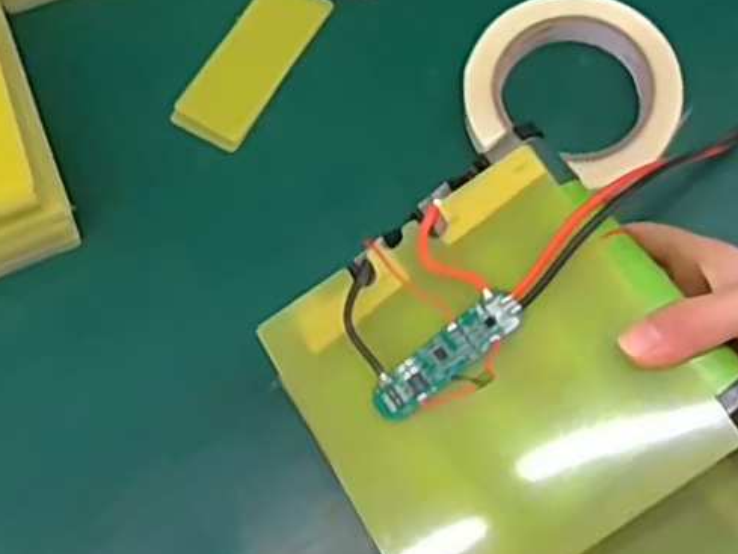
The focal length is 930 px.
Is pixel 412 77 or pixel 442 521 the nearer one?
pixel 442 521

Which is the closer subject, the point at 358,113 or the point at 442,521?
the point at 442,521

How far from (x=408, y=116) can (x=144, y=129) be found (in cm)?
14.1

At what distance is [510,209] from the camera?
14.38 inches

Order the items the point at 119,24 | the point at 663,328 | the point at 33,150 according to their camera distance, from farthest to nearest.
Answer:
the point at 119,24, the point at 33,150, the point at 663,328

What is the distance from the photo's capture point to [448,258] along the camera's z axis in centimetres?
36.6

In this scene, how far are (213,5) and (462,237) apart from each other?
238mm

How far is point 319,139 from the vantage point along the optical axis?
490 millimetres

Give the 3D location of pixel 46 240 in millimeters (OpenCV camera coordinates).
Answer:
(-158, -18, 476)

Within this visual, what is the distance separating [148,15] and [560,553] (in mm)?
362

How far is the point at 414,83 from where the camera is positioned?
0.493 m

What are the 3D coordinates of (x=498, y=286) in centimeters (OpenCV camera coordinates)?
(5.1, 0.4, 35.8)

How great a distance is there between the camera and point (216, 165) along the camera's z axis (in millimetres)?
495

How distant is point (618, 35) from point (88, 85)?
28.6 cm

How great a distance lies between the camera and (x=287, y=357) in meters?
0.376

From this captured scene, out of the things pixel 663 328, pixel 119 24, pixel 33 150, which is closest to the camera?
pixel 663 328

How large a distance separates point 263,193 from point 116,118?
9.4 centimetres

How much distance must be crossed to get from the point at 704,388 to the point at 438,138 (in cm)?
21.0

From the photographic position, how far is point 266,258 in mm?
470

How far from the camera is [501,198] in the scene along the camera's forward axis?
367 millimetres

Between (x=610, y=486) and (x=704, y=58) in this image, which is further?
(x=704, y=58)

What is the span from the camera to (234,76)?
507 millimetres

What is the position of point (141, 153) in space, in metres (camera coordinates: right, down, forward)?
(-0.119, -0.066, 0.502)
